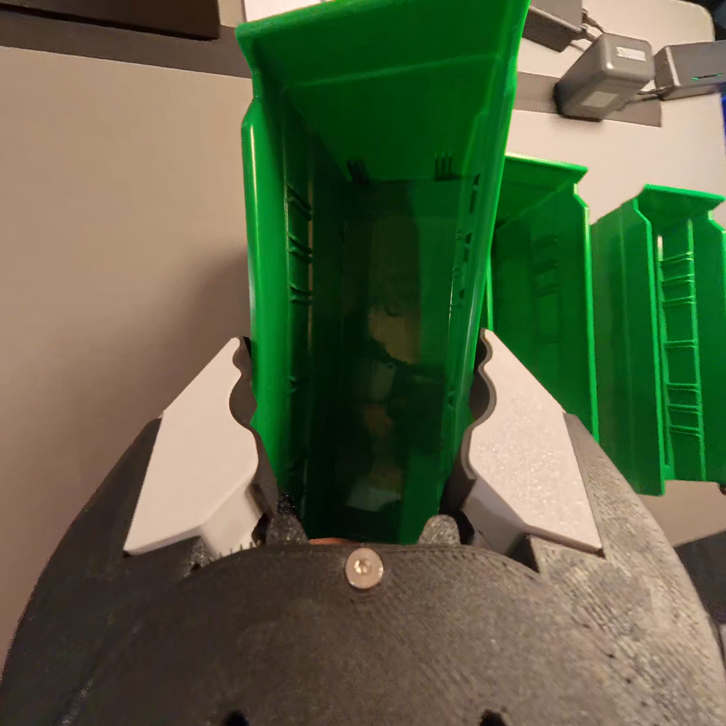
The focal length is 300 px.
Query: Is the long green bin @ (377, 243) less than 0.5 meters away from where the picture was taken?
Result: yes
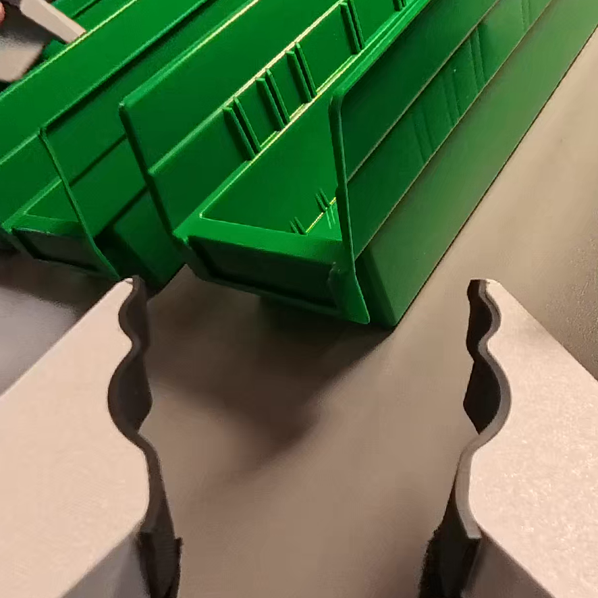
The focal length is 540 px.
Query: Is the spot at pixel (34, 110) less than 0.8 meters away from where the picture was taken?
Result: yes
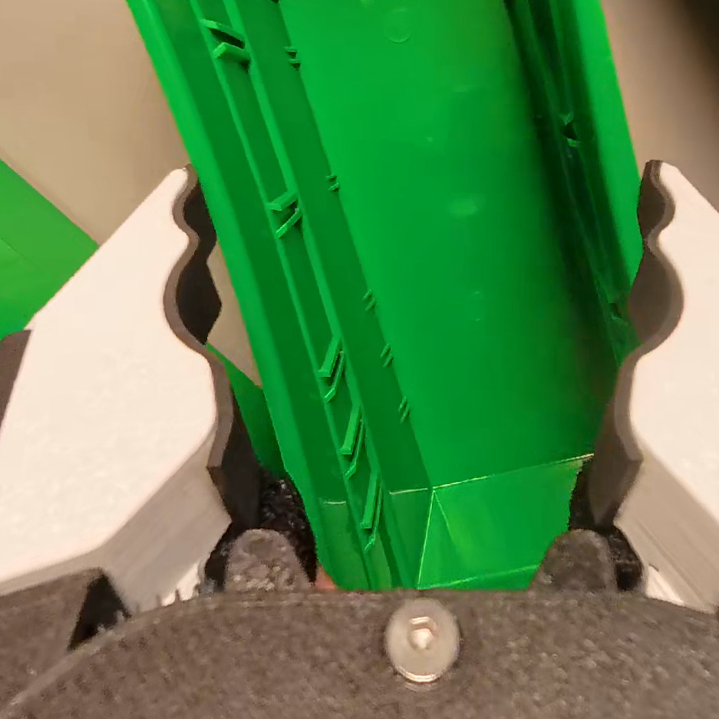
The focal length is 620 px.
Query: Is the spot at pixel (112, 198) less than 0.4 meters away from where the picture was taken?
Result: yes
